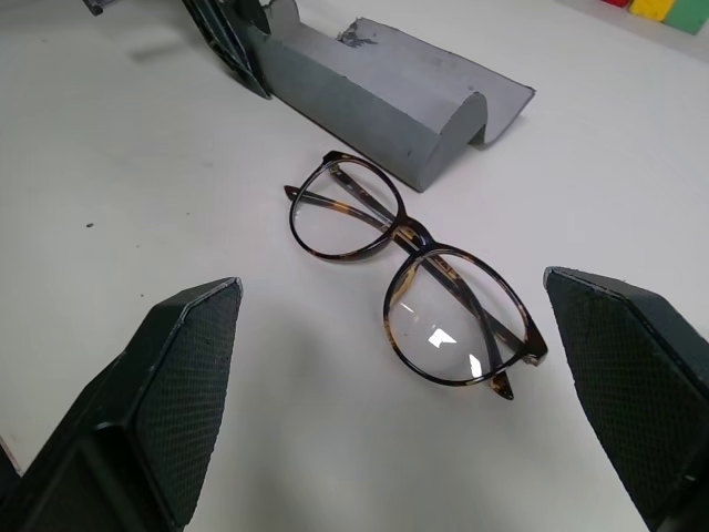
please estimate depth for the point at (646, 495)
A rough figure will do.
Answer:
7 cm
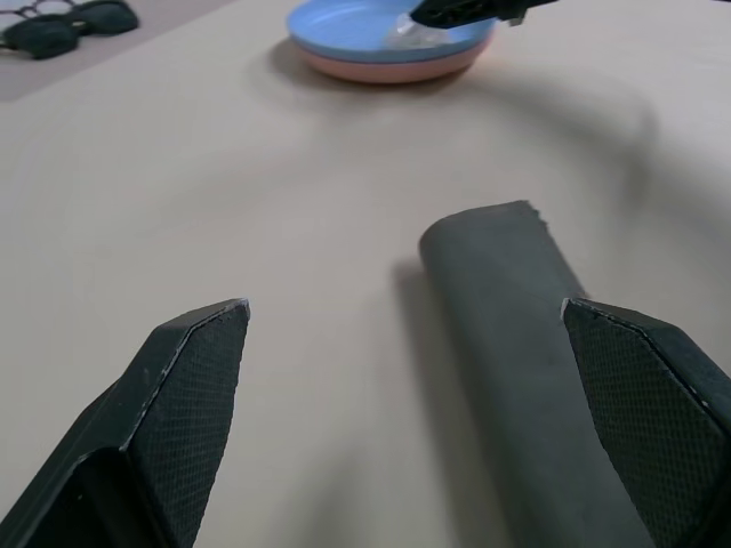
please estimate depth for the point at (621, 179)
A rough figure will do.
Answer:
28 cm
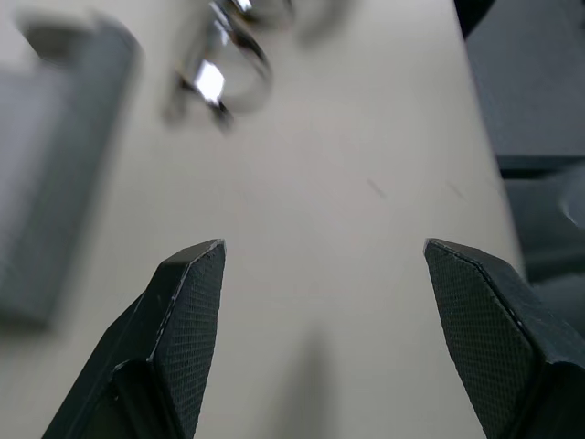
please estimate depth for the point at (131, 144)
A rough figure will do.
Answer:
19 cm
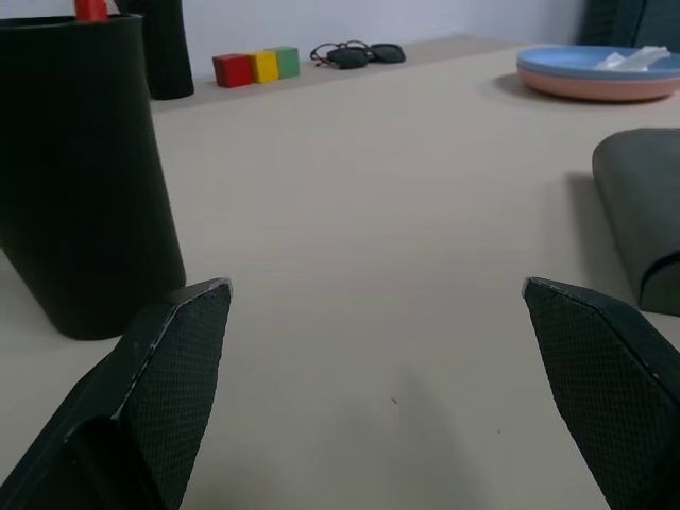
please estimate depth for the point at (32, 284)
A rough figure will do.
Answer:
17 cm
